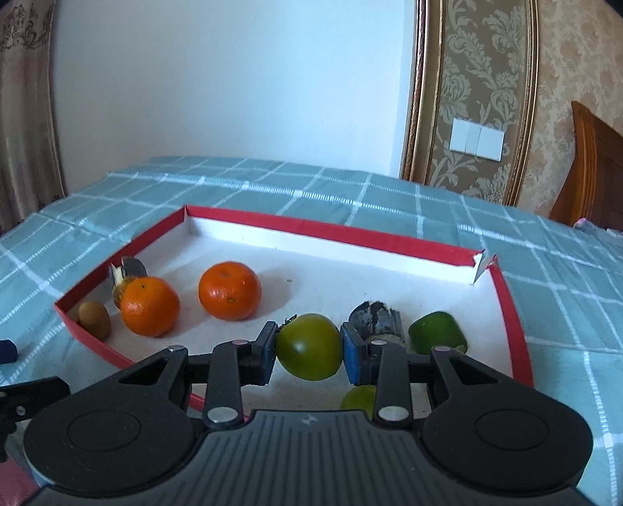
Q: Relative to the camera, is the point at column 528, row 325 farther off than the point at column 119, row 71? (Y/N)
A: N
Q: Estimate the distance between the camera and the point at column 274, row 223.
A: 27.8 cm
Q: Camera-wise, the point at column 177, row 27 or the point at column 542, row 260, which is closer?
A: The point at column 542, row 260
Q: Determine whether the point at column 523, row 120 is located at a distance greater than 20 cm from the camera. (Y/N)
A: Y
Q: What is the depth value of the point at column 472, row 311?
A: 21.5 cm
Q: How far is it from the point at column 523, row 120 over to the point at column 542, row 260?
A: 56.9 cm
